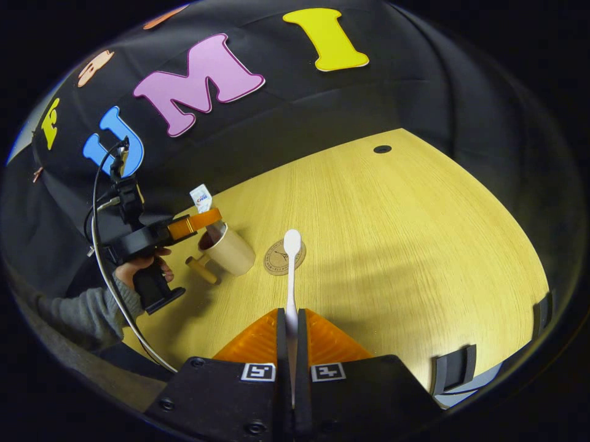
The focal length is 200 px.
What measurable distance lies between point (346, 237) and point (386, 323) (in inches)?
6.91

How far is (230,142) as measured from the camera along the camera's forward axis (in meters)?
0.600

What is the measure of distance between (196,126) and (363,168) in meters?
0.534

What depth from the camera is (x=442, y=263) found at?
203mm

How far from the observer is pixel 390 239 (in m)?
0.278

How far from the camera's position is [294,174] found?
619mm

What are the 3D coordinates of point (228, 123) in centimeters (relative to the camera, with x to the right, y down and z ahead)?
(-20.5, -35.8, 53.5)

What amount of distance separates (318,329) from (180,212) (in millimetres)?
939

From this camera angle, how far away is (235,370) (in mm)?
59

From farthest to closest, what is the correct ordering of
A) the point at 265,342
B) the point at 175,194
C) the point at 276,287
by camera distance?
1. the point at 175,194
2. the point at 276,287
3. the point at 265,342

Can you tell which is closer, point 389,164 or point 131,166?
point 389,164

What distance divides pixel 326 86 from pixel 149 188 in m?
0.827

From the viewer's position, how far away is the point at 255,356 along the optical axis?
0.077m

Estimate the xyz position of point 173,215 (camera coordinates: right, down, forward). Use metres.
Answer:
(-0.606, -0.035, 0.859)

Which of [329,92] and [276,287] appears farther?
[329,92]

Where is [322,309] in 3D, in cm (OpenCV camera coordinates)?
(3.9, 13.6, 24.4)

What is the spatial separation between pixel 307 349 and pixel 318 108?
0.647 m

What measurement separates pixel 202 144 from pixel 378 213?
1.981 ft

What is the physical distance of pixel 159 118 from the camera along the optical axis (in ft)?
1.498

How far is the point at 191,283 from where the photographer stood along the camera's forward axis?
0.436 meters

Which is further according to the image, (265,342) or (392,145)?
(392,145)

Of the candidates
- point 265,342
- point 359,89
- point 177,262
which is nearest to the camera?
point 265,342

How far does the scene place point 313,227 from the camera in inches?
15.23
